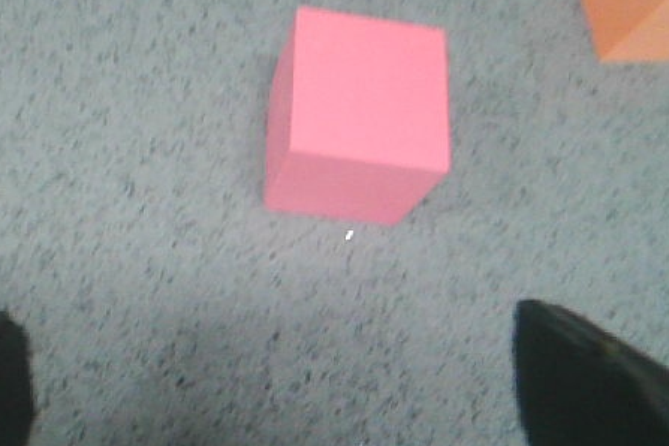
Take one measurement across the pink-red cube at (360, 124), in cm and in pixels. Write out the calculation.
Physical size ≈ 8.3 cm
Endpoints: (349, 219), (374, 17)
Size in pixels = √((374 - 349)² + (219 - 17)²) = 204 px
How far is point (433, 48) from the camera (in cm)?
28.4
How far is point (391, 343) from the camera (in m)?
0.299
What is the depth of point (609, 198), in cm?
34.6
